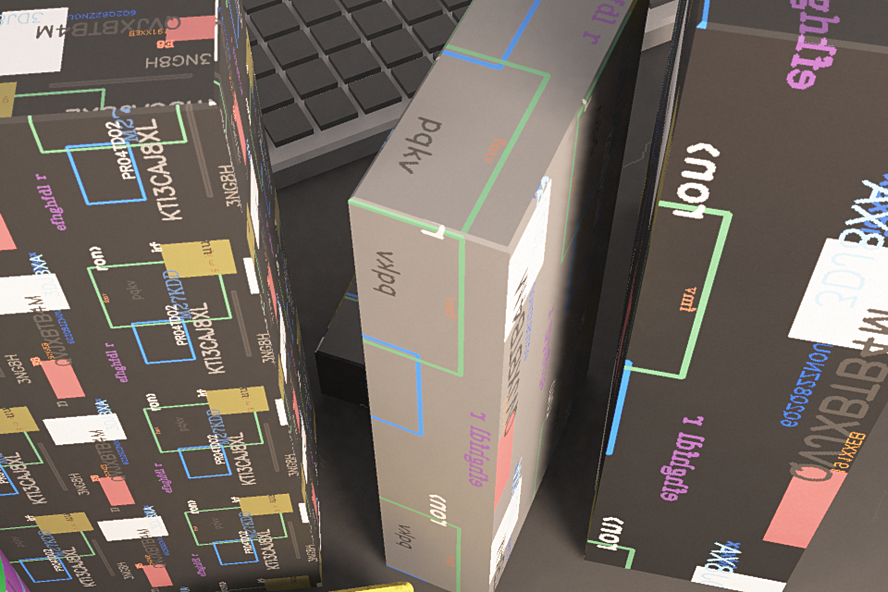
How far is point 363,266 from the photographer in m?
0.26

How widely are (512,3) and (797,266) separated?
0.09 m

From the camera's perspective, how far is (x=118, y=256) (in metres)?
0.24

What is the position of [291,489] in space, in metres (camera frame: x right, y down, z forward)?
(-0.040, 0.052, 0.323)

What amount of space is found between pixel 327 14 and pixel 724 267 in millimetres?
297

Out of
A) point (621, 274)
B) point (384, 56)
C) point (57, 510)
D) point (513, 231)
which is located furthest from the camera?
point (384, 56)

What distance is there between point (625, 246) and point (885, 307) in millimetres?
205

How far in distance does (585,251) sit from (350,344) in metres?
0.10

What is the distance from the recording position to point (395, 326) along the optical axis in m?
0.27

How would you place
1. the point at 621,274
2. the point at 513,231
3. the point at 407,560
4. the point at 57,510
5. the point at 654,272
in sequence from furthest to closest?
the point at 621,274 → the point at 407,560 → the point at 57,510 → the point at 654,272 → the point at 513,231

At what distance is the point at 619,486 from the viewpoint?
338 mm

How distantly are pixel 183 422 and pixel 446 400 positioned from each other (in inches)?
2.49

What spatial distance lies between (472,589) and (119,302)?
0.16 m

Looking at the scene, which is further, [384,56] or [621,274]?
[384,56]

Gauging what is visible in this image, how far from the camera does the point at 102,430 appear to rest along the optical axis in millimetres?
290

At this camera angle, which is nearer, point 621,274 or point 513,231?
point 513,231

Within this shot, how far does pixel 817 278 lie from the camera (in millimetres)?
250

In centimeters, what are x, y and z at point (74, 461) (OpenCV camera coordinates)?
(-9.1, 4.1, 30.0)

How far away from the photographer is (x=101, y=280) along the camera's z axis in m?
0.24

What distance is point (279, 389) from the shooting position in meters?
0.28

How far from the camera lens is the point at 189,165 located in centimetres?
21.9

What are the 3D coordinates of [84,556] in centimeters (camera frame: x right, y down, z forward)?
(-10.1, 7.3, 34.3)

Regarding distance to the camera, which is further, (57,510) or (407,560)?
(407,560)
